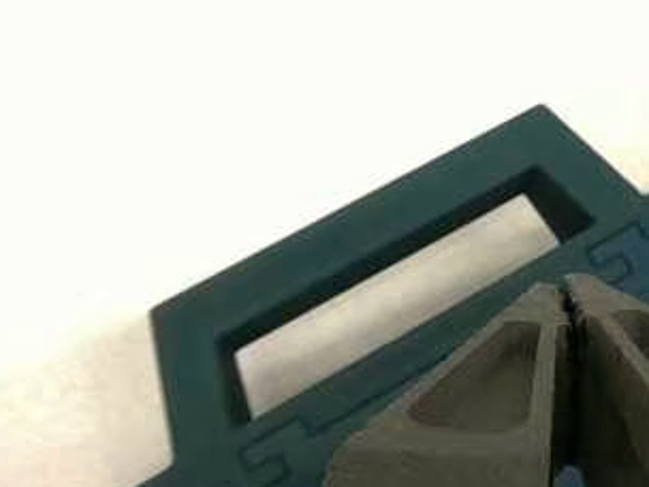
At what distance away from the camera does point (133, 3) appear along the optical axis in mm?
360

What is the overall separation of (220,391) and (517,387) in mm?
149

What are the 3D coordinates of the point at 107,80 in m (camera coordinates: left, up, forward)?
(0.077, 0.060, 0.352)

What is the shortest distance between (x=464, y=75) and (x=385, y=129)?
0.036 m

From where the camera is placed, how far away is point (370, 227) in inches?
9.63

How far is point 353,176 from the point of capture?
33.5cm

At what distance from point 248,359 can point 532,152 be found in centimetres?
12.8

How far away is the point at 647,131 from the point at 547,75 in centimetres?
4.3

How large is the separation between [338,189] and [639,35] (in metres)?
0.131

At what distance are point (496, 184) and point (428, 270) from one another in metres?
0.086

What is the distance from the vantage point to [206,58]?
351mm

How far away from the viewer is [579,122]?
0.333 m

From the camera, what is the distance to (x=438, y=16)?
1.142 feet

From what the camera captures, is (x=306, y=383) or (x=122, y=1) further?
(x=122, y=1)

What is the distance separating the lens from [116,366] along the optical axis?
326 mm

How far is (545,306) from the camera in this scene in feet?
0.404

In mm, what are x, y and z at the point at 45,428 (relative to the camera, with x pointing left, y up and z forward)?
(86, -58, 323)

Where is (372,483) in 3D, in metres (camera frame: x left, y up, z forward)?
(-0.004, -0.020, 0.079)

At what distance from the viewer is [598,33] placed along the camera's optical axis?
1.118ft
